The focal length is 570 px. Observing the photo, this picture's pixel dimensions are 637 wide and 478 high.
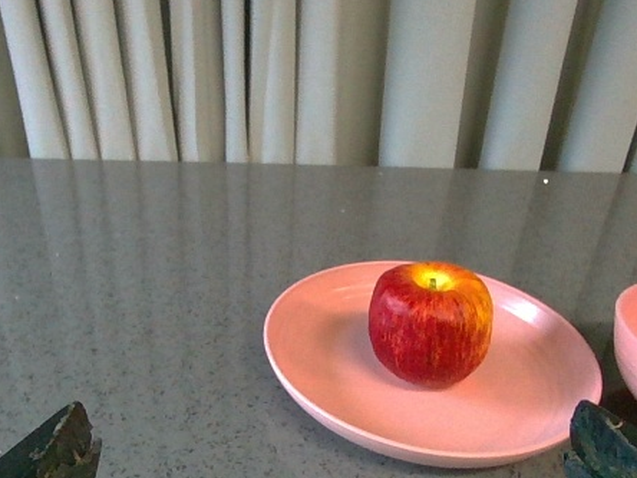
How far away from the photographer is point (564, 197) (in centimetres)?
68.0

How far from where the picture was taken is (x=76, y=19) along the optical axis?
2.135 feet

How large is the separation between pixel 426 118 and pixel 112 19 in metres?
0.385

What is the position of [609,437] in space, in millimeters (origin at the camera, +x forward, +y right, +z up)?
(89, 45, -31)

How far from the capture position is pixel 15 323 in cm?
37.8

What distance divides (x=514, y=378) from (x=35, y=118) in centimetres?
62.5

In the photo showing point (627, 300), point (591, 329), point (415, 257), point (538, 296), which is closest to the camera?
point (627, 300)

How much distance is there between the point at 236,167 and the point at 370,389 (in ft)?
1.461

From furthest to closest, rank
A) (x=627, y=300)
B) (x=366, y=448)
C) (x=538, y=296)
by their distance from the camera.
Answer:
(x=538, y=296) > (x=627, y=300) > (x=366, y=448)

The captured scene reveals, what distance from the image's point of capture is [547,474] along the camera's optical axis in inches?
11.30

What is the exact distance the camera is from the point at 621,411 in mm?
336

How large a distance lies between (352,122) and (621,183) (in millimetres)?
334

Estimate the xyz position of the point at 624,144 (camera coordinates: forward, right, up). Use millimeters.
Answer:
(745, 374, 114)

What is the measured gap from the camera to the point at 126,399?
31.5cm

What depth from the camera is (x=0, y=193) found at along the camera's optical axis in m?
0.605

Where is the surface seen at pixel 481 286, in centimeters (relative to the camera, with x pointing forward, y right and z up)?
(32.6, 9.0, -2.7)

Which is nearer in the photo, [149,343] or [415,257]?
[149,343]

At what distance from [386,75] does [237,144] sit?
0.201 metres

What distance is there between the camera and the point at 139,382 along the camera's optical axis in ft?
1.081

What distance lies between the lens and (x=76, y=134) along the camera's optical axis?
2.307ft

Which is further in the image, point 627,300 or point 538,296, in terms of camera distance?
point 538,296

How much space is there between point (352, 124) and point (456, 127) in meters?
0.128

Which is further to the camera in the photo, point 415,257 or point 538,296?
point 415,257
